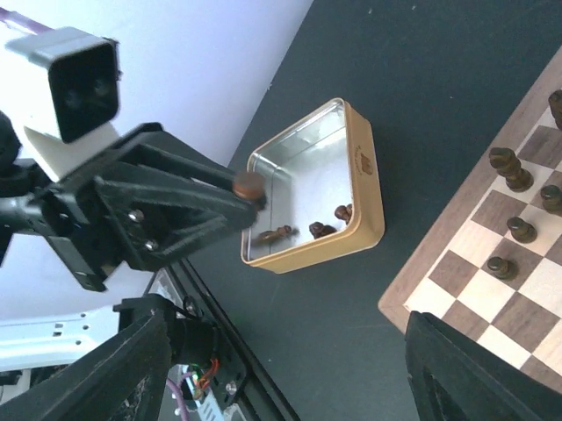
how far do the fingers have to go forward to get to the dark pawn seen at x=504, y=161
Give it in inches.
In the pointing direction, the distance still to close between the jaws and the dark pawn seen at x=504, y=161 is 6.3 inches.

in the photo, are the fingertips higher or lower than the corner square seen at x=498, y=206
In the photo, the fingertips appear lower than the corner square seen at x=498, y=206.

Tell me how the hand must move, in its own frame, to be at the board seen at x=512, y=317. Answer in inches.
The TCP reaches the board seen at x=512, y=317 after a tool-frame translation of 6.4 inches to the right, 4.1 inches down and 4.6 inches forward.

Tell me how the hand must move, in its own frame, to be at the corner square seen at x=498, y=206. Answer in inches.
In the end effector's own frame, reaching the corner square seen at x=498, y=206 takes a move of 6.8 inches to the right, 1.8 inches down and 7.1 inches forward.

